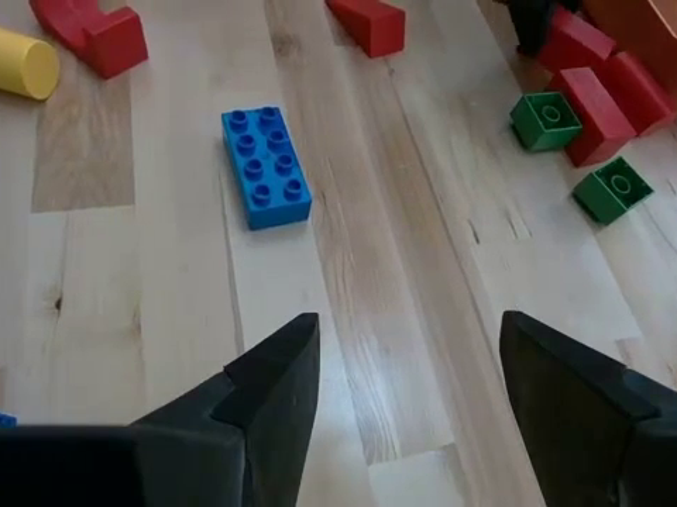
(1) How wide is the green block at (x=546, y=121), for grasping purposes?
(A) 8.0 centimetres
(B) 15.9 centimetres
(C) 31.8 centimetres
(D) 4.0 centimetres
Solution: D
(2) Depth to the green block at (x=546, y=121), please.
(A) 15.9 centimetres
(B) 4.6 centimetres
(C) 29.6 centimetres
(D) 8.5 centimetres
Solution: C
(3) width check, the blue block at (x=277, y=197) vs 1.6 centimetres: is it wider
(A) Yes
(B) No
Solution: A
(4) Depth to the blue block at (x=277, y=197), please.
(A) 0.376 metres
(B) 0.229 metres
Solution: B
